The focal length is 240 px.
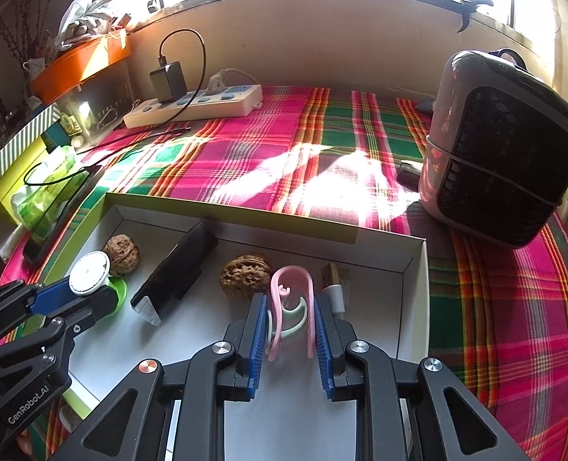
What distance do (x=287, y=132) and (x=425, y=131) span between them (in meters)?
0.182

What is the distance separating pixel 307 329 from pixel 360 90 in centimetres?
41.9

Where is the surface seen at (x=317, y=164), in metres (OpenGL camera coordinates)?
(0.030, 0.061, -0.218)

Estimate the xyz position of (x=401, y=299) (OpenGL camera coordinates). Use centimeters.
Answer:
(7.0, -4.0, -12.9)

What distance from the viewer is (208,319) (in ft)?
0.433

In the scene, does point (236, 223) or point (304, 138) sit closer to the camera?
point (236, 223)

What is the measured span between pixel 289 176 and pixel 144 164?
0.185m

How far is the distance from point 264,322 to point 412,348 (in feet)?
0.231

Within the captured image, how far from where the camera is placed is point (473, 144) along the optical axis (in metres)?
0.105

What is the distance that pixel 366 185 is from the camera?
196mm

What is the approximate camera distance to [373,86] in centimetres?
36.2

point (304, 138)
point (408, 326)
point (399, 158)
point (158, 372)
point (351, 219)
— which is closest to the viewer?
point (158, 372)

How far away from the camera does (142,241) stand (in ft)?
0.571

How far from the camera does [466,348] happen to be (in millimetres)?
103

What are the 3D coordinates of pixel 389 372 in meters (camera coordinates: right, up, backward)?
(0.032, -0.043, -0.060)

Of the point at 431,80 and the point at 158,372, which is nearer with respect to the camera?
the point at 158,372

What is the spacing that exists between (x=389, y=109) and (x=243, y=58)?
0.945 feet

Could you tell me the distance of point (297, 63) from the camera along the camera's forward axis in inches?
14.55

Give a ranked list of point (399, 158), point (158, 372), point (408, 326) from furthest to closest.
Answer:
point (399, 158) > point (408, 326) > point (158, 372)

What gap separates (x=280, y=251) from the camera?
0.513ft

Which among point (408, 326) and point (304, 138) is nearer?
point (408, 326)

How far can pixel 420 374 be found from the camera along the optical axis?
0.058m

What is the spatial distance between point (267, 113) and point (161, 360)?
12.16 inches
